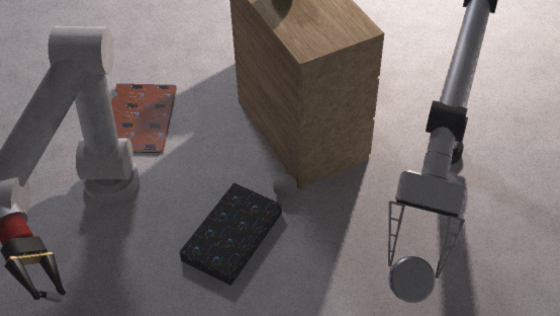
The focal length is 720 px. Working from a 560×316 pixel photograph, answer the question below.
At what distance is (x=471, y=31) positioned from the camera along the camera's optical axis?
4.648 ft

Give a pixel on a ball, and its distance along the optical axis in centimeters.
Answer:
[284,185], 168.2 centimeters

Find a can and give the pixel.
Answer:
[411,279]

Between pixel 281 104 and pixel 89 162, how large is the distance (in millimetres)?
448

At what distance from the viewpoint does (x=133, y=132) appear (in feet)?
6.076

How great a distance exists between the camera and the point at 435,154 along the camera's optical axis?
1.346 m

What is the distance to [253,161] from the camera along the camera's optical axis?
5.899ft

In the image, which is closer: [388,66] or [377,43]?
[377,43]

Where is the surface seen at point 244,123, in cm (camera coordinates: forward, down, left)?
(188.3, -9.1, 9.3)

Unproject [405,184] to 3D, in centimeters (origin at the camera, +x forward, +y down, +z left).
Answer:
(133.5, 5.1, -23.7)

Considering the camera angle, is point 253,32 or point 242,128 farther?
point 242,128

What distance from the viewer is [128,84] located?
6.443ft

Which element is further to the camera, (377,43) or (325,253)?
(325,253)

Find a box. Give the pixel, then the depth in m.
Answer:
(230,233), 1.615 m

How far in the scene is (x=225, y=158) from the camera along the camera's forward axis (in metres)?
1.806

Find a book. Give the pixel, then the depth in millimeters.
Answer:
[144, 114], 1890 millimeters

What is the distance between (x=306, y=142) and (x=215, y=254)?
1.038 feet

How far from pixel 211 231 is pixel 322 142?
320 millimetres

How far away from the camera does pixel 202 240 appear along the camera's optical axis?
1.605 metres

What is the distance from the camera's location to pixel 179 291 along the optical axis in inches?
61.83

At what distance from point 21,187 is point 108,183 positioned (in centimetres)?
26.2
